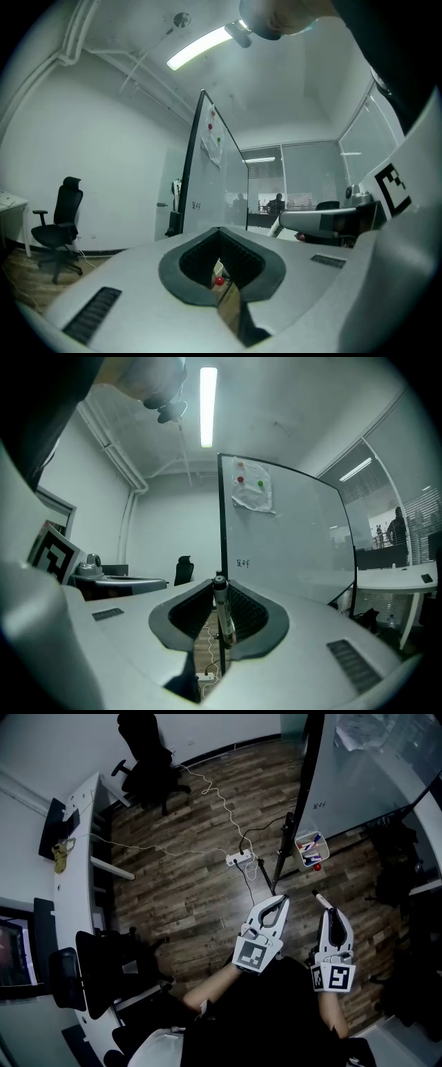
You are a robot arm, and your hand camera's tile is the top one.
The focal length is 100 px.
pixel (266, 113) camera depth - 2.15 m.
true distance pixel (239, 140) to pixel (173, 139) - 1.59 m.
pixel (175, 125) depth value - 2.42 m.
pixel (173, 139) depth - 2.37 m.
